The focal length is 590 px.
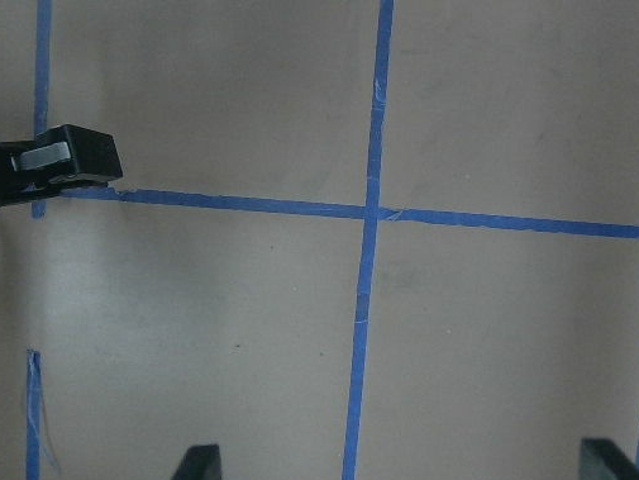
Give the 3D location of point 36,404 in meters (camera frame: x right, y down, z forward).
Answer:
(-0.216, 0.126, 0.461)

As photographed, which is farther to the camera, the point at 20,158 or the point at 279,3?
the point at 279,3

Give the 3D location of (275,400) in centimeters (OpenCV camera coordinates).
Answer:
(-3.4, 12.5, 45.9)

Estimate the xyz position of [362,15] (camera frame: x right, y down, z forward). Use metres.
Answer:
(0.031, -0.162, 0.426)

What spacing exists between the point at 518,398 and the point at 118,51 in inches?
15.69

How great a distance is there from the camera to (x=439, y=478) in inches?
18.30

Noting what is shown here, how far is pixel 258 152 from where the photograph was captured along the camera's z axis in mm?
438

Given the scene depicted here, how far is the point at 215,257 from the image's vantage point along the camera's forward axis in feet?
1.466

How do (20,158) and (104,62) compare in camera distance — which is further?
(104,62)

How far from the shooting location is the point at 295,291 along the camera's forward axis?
0.449 m

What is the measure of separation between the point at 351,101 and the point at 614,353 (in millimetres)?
284

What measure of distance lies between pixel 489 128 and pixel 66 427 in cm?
39.4

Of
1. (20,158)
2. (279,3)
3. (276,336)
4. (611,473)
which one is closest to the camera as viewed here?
(611,473)

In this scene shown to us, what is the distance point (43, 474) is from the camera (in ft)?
1.532

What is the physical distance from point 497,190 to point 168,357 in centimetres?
28.1

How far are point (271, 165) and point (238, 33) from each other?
9.6cm

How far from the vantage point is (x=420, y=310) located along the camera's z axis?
1.476 feet

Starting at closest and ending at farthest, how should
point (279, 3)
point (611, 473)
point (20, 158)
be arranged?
point (611, 473)
point (20, 158)
point (279, 3)

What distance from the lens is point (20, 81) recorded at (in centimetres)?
43.4

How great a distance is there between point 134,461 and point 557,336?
13.54 inches

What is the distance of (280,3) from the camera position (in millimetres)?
426

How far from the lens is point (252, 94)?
17.05 inches

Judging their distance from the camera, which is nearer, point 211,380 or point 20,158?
point 20,158
